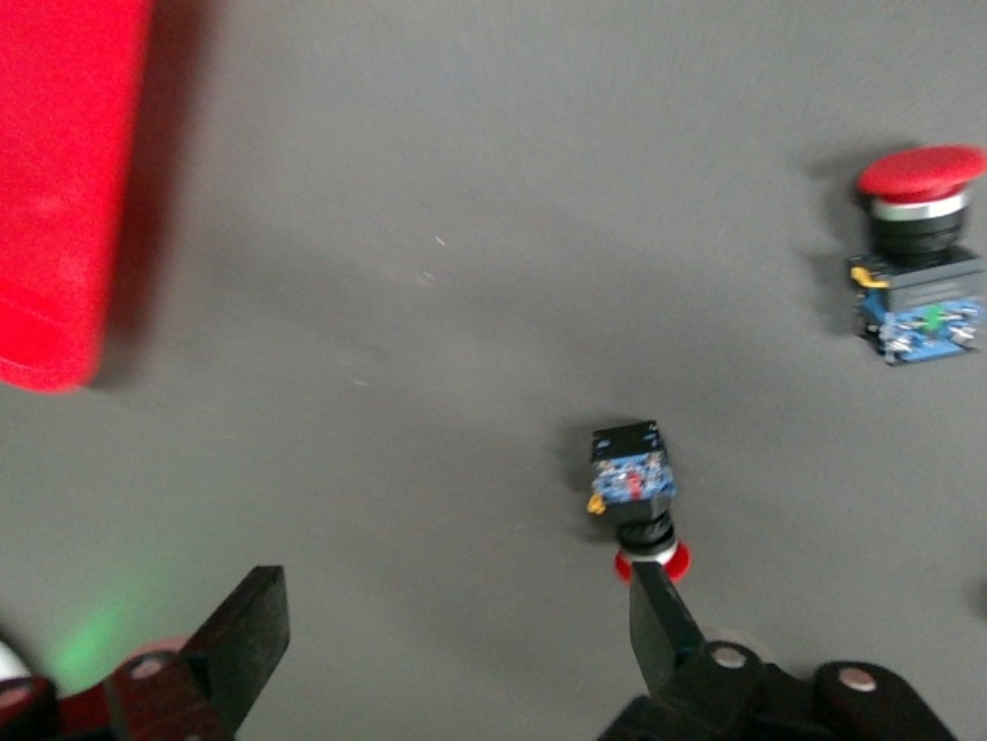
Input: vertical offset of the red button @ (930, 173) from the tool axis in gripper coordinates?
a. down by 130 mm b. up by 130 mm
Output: b
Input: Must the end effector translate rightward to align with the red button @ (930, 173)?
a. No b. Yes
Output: b
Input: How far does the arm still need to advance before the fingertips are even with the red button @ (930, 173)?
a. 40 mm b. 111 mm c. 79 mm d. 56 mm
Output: d
